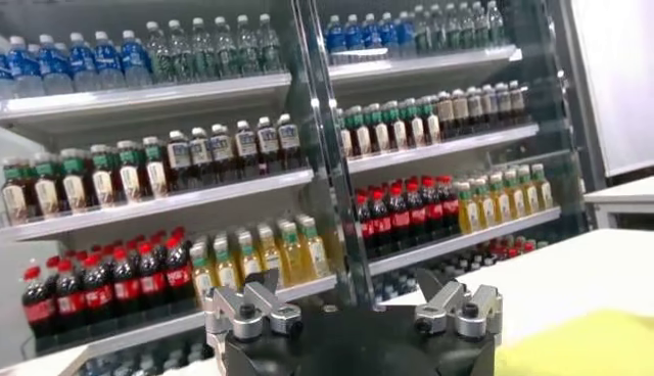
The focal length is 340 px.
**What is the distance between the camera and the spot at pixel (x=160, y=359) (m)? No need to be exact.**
1.1 m.

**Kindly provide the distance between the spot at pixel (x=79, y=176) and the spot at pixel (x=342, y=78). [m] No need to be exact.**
0.9 m.

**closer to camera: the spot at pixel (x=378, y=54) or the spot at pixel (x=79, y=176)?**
The spot at pixel (x=79, y=176).

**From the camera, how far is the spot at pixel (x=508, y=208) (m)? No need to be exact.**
1.3 m.

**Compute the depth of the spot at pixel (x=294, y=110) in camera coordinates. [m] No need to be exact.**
1.2 m.

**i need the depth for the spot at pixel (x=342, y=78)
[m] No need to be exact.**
1.2 m.

